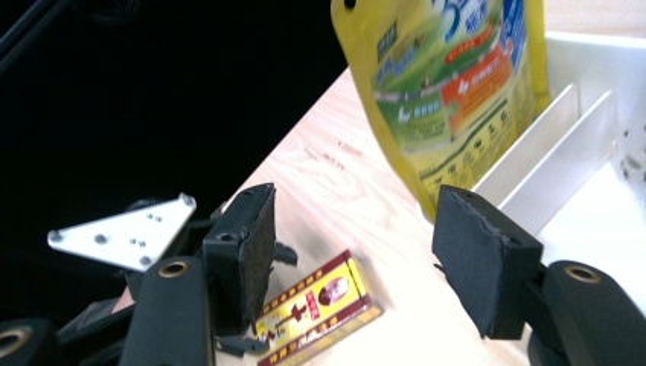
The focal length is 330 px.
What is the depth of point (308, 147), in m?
0.472
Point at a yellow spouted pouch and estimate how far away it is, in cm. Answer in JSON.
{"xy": [436, 52], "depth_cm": 16.9}
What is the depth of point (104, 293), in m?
1.076
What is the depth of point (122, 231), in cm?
23.1
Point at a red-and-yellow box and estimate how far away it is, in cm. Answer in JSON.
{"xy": [326, 307], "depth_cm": 28.1}
